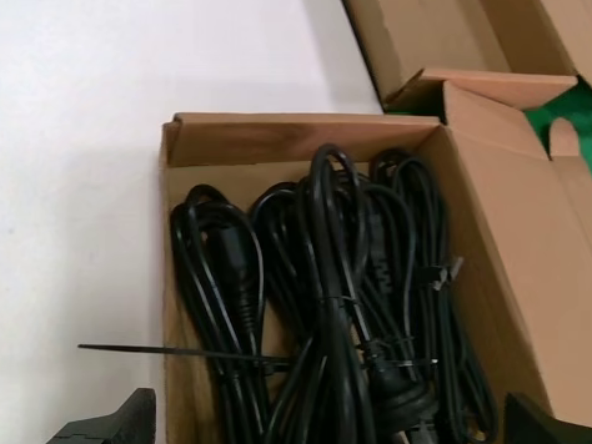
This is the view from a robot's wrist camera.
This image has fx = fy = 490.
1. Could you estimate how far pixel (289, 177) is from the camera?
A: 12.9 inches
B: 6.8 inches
A
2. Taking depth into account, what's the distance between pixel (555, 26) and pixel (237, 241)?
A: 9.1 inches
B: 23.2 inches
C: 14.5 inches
C
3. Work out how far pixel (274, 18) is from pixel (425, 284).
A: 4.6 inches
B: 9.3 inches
B
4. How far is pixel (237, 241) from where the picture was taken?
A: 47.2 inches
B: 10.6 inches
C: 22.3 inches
B
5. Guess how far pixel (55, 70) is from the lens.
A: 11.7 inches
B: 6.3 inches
A
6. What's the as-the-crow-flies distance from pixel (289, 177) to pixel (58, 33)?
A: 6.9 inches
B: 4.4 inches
A
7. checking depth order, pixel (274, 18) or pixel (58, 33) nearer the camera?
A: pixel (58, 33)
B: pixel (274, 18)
A
